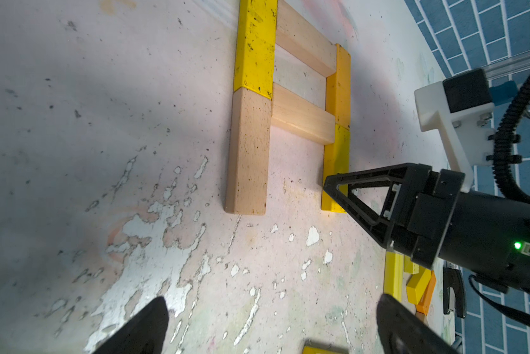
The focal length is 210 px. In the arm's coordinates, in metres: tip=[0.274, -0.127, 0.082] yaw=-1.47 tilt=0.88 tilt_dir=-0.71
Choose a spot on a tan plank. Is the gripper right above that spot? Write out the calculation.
Tan plank: pixel (299, 38)
Spot straight below the gripper: (205, 262)
Gap right in the image ≈ 0.081 m
Gap up in the image ≈ 0.183 m
Image right, in the arm's axes = (cos(yaw), sin(yaw)) = (cos(-1.47), sin(-1.47)) = (0.101, -0.995)
Image up, in the arm's axes = (-sin(yaw), cos(yaw)) = (0.995, 0.101)
Move = gap right × image right + gap up × image up = 0.081 × (0.101, -0.995) + 0.183 × (0.995, 0.101) = (0.190, -0.062) m
Target = tip + move = (0.274, -0.127) + (0.190, -0.062) = (0.464, -0.189) m
Distance to move = √(0.190² + (-0.062)²) = 0.200 m
Lined up (within 0.02 m)? 0.200 ≥ 0.02, so no
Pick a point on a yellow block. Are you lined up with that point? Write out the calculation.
Yellow block: pixel (254, 62)
Spot straight below the gripper: (205, 262)
Gap right in the image ≈ 0.029 m
Gap up in the image ≈ 0.141 m
Image right, in the arm's axes = (cos(yaw), sin(yaw)) = (cos(-1.47), sin(-1.47)) = (0.101, -0.995)
Image up, in the arm's axes = (-sin(yaw), cos(yaw)) = (0.995, 0.101)
Move = gap right × image right + gap up × image up = 0.029 × (0.101, -0.995) + 0.141 × (0.995, 0.101) = (0.143, -0.015) m
Target = tip + move = (0.274, -0.127) + (0.143, -0.015) = (0.417, -0.142) m
Distance to move = √(0.143² + (-0.015)²) = 0.144 m
Lined up (within 0.02 m)? 0.144 ≥ 0.02, so no
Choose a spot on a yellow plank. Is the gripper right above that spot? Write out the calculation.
Yellow plank: pixel (339, 82)
Spot straight below the gripper: (205, 262)
Gap right in the image ≈ 0.147 m
Gap up in the image ≈ 0.165 m
Image right, in the arm's axes = (cos(yaw), sin(yaw)) = (cos(-1.47), sin(-1.47)) = (0.101, -0.995)
Image up, in the arm's axes = (-sin(yaw), cos(yaw)) = (0.995, 0.101)
Move = gap right × image right + gap up × image up = 0.147 × (0.101, -0.995) + 0.165 × (0.995, 0.101) = (0.179, -0.130) m
Target = tip + move = (0.274, -0.127) + (0.179, -0.130) = (0.453, -0.257) m
Distance to move = √(0.179² + (-0.130)²) = 0.221 m
Lined up (within 0.02 m)? 0.221 ≥ 0.02, so no
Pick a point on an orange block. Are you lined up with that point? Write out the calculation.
Orange block: pixel (423, 305)
Spot straight below the gripper: (205, 262)
Gap right in the image ≈ 0.413 m
Gap up in the image ≈ -0.143 m
Image right, in the arm's axes = (cos(yaw), sin(yaw)) = (cos(-1.47), sin(-1.47)) = (0.101, -0.995)
Image up, in the arm's axes = (-sin(yaw), cos(yaw)) = (0.995, 0.101)
Move = gap right × image right + gap up × image up = 0.413 × (0.101, -0.995) + (-0.143) × (0.995, 0.101) = (-0.101, -0.425) m
Target = tip + move = (0.274, -0.127) + (-0.101, -0.425) = (0.173, -0.552) m
Distance to move = √((-0.101)² + (-0.425)²) = 0.437 m
Lined up (within 0.02 m)? 0.437 ≥ 0.02, so no
